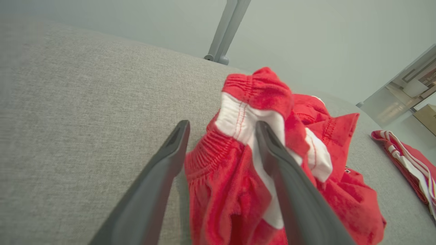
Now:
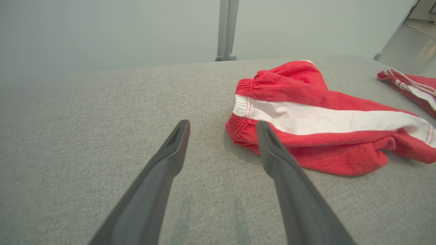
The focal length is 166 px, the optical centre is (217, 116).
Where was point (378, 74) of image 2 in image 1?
[373, 132]
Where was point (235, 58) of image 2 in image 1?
[227, 62]
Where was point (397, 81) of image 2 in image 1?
[391, 147]
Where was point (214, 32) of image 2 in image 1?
[213, 25]
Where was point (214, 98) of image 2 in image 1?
[182, 110]
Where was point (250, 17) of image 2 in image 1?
[256, 24]
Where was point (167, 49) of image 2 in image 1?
[152, 25]
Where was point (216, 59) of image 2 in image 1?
[205, 56]
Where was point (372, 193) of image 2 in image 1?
out of view
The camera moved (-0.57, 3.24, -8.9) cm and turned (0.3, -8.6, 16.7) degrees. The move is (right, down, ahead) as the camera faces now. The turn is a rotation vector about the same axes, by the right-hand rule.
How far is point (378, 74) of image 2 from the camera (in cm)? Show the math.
In image 1: (373, 132)
Lens distortion: too large to triangulate
Estimated depth ~ 37.8 cm
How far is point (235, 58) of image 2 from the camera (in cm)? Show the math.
In image 1: (227, 62)
Lens distortion: small
Corrected for the turn = (227, 62) rotated by (-0.3, 8.6, -16.7) degrees = (236, 58)
Shift in x = 236 - 235 = 1 px, too small to triangulate
Estimated depth ~ 73.1 cm
